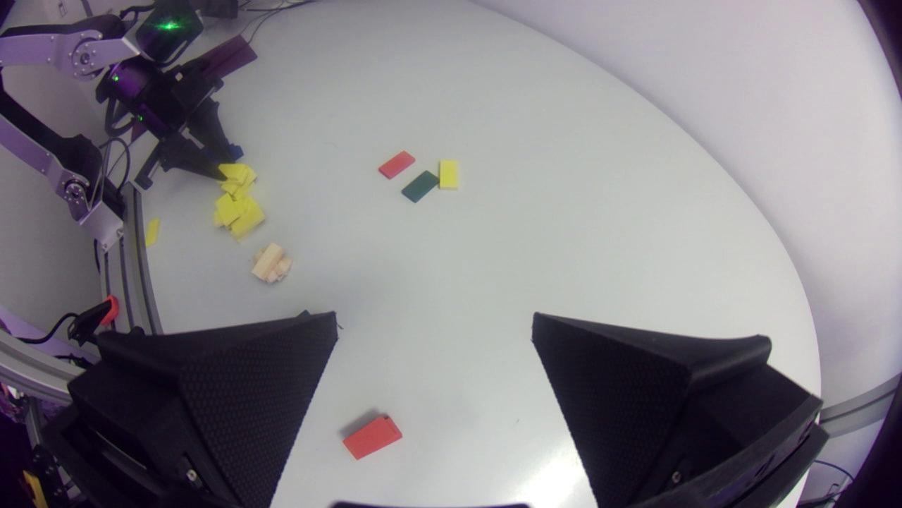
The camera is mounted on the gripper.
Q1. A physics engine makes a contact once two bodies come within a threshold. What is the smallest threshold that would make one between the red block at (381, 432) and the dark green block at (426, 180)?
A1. 22.2 centimeters

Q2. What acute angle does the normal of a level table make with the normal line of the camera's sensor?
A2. 27 degrees

